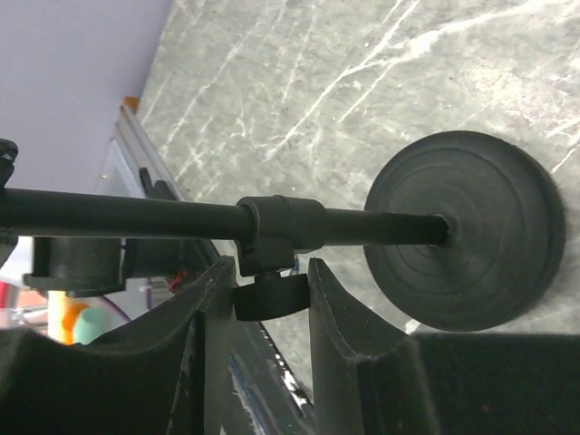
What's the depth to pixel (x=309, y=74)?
33.0 centimeters
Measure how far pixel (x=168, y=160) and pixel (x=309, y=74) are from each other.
25.6 centimeters
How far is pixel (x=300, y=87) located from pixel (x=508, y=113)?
17.3 centimeters
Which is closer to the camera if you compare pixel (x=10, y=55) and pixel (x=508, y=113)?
Pixel (x=508, y=113)
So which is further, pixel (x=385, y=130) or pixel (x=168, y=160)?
Pixel (x=168, y=160)
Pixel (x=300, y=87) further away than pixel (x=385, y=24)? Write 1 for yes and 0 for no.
1
